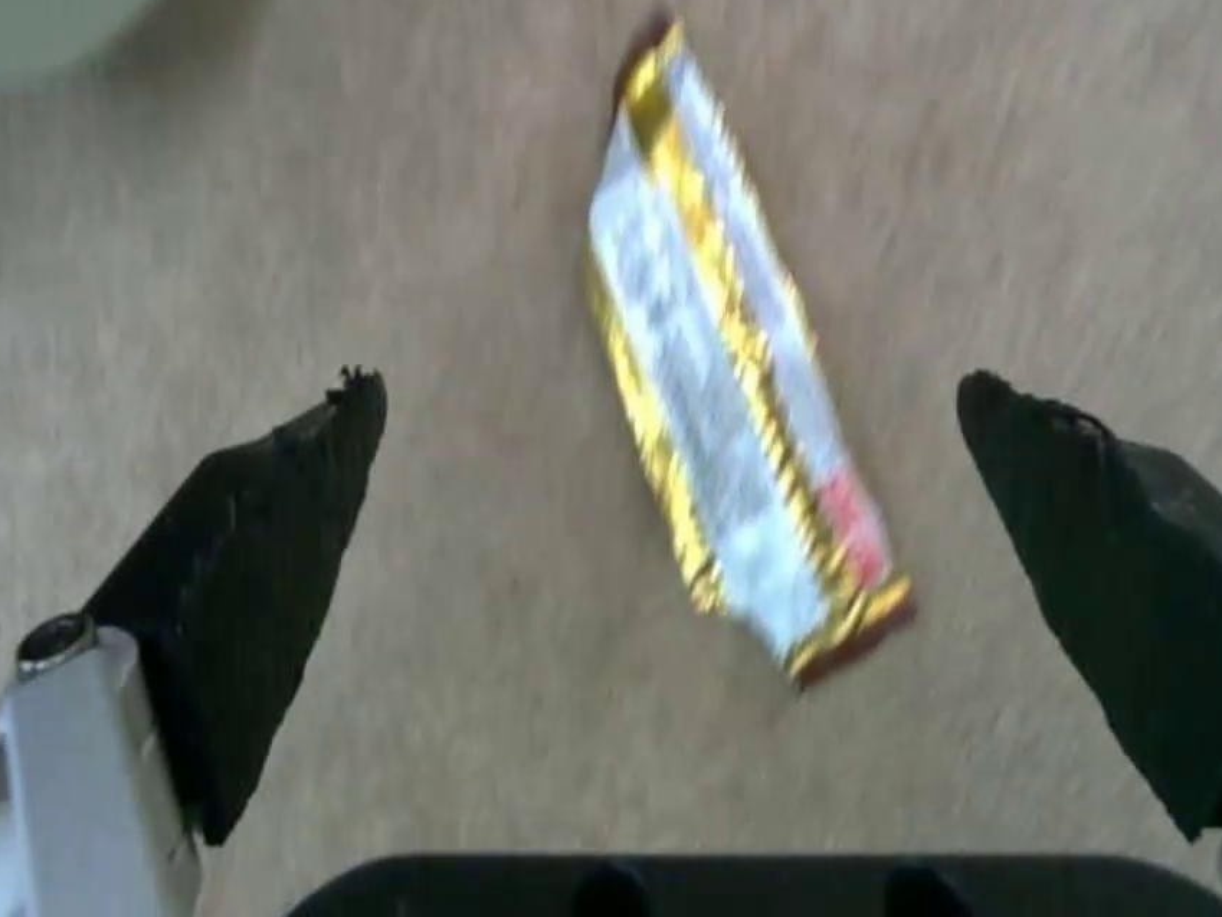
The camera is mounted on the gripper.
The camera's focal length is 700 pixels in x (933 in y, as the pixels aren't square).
- object width the wrapper: 75 mm
